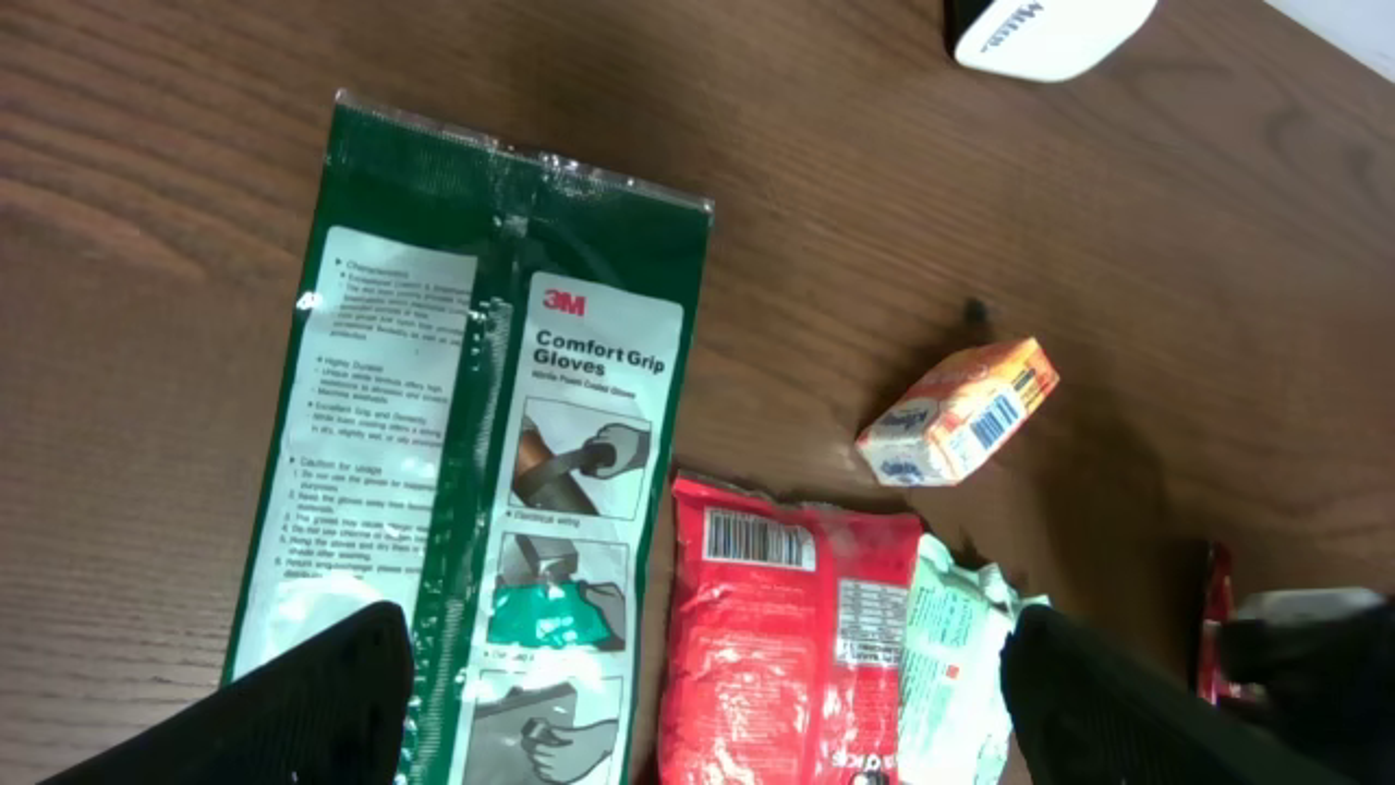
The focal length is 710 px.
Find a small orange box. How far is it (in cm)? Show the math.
Location: (962, 411)
Edge pixels: (885, 483), (1035, 341)
Span in the image = sqrt((1035 - 885)**2 + (483 - 341)**2) = 207 px
Physical span ~ 8.6 cm
Distance from the camera = focal length * physical span / span in the image = 710 * 8.6 / 207 = 29.5 cm
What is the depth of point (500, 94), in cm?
27.4
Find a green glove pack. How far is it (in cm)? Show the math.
Location: (502, 282)
Edge pixels: (277, 419), (660, 491)
Span in the image = sqrt((660 - 277)**2 + (491 - 419)**2) = 390 px
Physical span ~ 13.4 cm
Distance from the camera = focal length * physical span / span in the image = 710 * 13.4 / 390 = 24.4 cm
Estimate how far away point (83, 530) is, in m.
0.216
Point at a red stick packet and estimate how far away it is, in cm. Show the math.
Location: (787, 629)
Edge pixels: (672, 630), (900, 644)
Span in the image = sqrt((900 - 672)**2 + (644 - 630)**2) = 228 px
Physical span ~ 9.0 cm
Distance from the camera = focal length * physical span / span in the image = 710 * 9.0 / 228 = 28.0 cm
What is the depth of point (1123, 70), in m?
0.409
